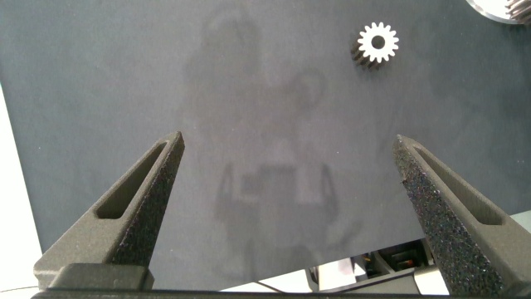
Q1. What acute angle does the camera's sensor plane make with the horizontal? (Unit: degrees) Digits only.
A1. 2

